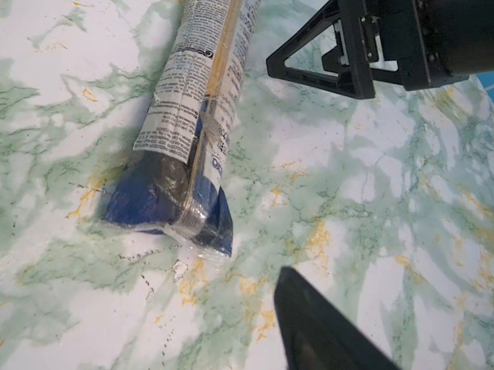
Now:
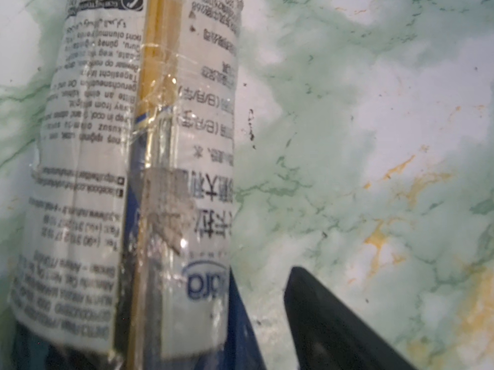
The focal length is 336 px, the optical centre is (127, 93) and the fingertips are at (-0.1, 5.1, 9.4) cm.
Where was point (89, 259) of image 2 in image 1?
[182, 133]
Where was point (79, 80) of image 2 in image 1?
[184, 74]
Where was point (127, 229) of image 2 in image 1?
[197, 129]
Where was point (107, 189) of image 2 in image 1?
[191, 113]
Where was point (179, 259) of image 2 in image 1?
[211, 150]
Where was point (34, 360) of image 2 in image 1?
[154, 160]
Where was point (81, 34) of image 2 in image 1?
[185, 58]
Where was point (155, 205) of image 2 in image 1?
[207, 127]
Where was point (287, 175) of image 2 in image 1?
[240, 151]
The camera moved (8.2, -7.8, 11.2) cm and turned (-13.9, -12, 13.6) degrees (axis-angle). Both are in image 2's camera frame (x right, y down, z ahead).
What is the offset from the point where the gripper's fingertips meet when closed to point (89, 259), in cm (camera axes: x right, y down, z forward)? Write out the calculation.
Same point in image 1: (182, 133)
Lens distortion: small
With the camera's turn undone = (182, 133) rotated by (13.9, 12, -13.6) degrees = (257, 28)
Disparity in y = 28 − 259 = -231 px
Pixels from centre = 28 − 93 = -65 px
Depth = (focal length × move down − pixels from centre × move ahead) / disparity = (336 × (-7.8) − (-65) × 11.2) / (-231) = (-2620.8 − (-728)) / (-231) = -1892.8 / (-231) = 8.2 cm
Right of the camera ≈ -0.9 cm
Down from the camera ≈ 3.8 cm
From the fingertips = (right, down, depth) − fingertips = (-0.9, 3.8, 8.2) − (-0.1, 5.1, 9.4) = (-0.8, -1.3, -1.2) cm
If I closed now, would that point be between the fingertips? maybe
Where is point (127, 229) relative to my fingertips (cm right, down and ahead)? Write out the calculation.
Same point in image 1: (197, 129)
Lens distortion: small
With the camera's turn undone = (197, 129) rotated by (13.9, 12, -13.6) degrees = (273, 19)
Disparity in y = 19 − 229 = -210 px
Pixels from centre = 19 − 93 = -74 px
Depth = (focal length × move down − pixels from centre × move ahead) / disparity = (336 × (-7.8) − (-74) × 11.2) / (-210) = (-2620.8 − (-828.8)) / (-210) = -1792 / (-210) = 8.5 cm
Right of the camera ≈ 0.0 cm
Down from the camera ≈ 3.2 cm
From the fingertips = (right, down, depth) − fingertips = (0.0, 3.2, 8.5) − (-0.1, 5.1, 9.4) = (0.1, -1.9, -0.9) cm
If I closed now, would that point be between the fingertips? no
